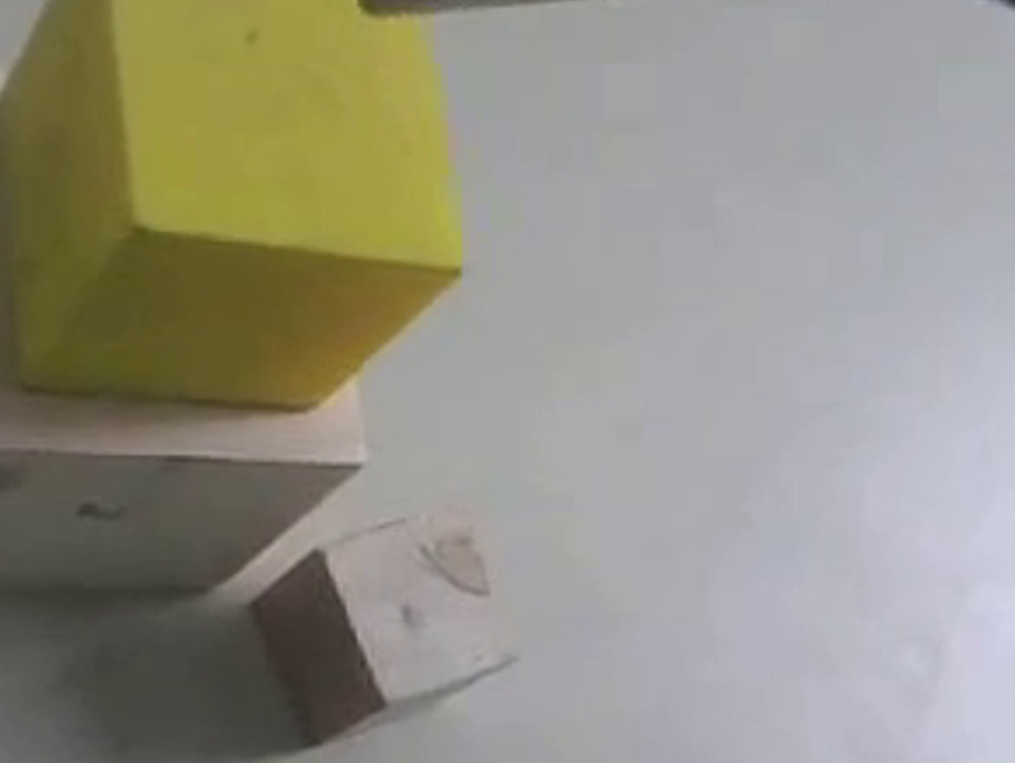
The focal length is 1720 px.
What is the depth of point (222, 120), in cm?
28.1
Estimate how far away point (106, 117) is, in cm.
27.6
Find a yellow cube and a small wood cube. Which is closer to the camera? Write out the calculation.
Yellow cube: at (218, 134), depth ≈ 27.9 cm
Small wood cube: at (383, 621), depth ≈ 38.2 cm
Compare the depths: 27.9 < 38.2
Answer: yellow cube
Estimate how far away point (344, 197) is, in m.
0.287
